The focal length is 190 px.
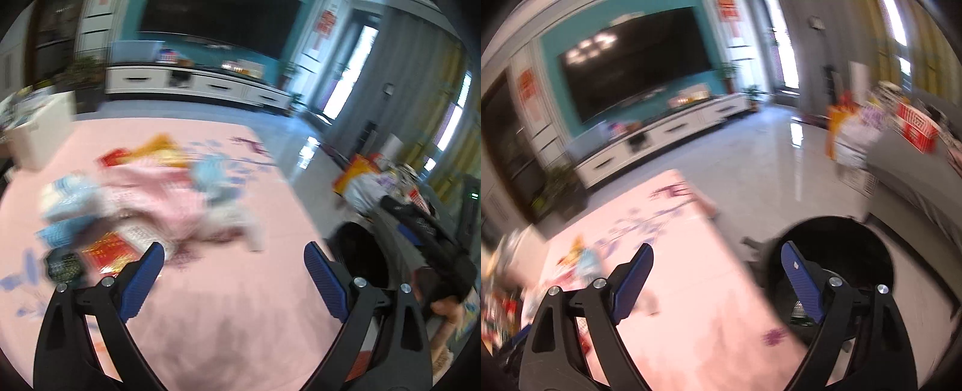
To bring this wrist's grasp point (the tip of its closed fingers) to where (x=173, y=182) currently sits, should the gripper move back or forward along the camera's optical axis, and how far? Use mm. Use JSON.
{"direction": "forward", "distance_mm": 104}

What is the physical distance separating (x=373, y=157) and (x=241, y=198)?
1.320 metres

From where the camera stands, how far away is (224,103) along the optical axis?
1884 millimetres

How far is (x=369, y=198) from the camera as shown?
904mm

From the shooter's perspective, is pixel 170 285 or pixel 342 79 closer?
pixel 170 285

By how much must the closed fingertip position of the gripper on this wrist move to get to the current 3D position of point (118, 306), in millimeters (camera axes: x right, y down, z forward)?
(-48, 13, -75)

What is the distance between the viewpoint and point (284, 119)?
220.9cm

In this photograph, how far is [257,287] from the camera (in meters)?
0.249

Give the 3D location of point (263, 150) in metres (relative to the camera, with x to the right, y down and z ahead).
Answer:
(0.089, -0.132, 0.537)

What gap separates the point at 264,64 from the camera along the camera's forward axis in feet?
6.054

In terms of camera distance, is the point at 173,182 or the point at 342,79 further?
the point at 342,79

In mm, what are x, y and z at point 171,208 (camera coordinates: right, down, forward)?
(-73, 17, 208)

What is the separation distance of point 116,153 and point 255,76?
213.2 centimetres

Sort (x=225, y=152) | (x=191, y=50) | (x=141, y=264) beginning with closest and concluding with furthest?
(x=141, y=264)
(x=225, y=152)
(x=191, y=50)

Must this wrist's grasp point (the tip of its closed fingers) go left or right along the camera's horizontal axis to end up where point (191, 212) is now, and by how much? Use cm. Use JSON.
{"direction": "left", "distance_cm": 4.8}

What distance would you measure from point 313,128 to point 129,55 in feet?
8.307

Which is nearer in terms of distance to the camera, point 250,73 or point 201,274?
point 201,274

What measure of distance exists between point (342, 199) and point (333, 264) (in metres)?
1.479

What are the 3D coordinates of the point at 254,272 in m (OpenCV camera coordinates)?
(0.032, 0.120, 0.266)

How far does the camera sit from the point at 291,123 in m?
2.201

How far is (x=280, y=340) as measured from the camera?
194 millimetres

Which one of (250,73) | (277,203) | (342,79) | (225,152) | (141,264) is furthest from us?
(342,79)

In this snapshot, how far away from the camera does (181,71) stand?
1457 millimetres

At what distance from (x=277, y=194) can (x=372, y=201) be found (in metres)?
0.878

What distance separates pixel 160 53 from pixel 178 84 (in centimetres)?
40.3

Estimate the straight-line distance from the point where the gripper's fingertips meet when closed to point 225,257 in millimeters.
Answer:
154

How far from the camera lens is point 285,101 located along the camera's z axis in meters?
2.070
